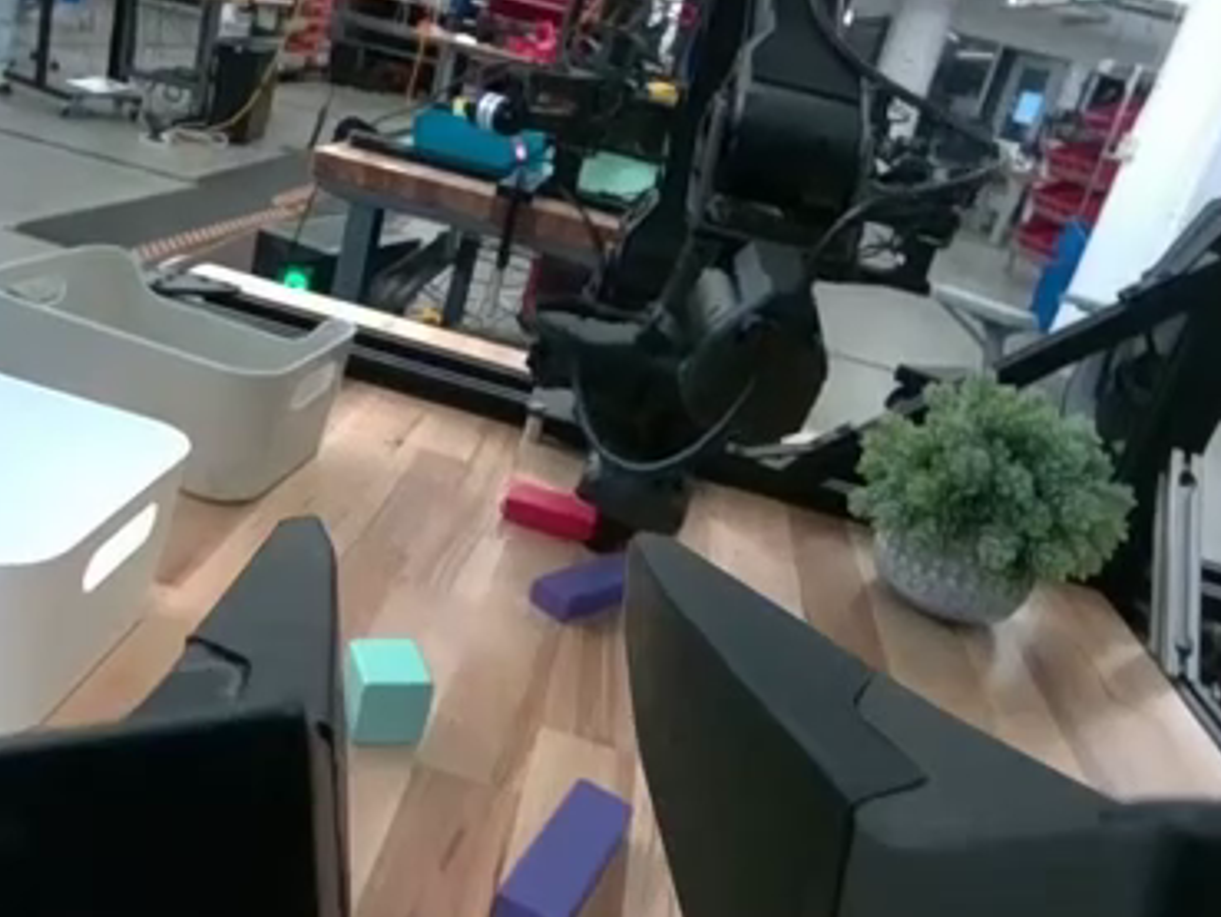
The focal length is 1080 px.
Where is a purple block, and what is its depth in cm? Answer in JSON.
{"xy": [564, 862], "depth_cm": 37.7}
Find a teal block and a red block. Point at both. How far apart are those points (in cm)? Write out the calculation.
Teal block: at (385, 670), depth ≈ 43.0 cm
Red block: at (541, 508), depth ≈ 64.7 cm
Gap in the image plane ≈ 8.8 cm
Depth gap = 64.7 − 43.0 = 21.7 cm
Straight-line distance = √(gap in the image plane² + depth gap²) = √(8.8² + 21.7²) = 23.4 cm
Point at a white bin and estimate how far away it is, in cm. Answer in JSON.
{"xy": [84, 332], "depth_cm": 57.4}
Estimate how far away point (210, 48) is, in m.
4.78
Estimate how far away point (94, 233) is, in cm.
374.5
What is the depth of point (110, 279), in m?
0.70
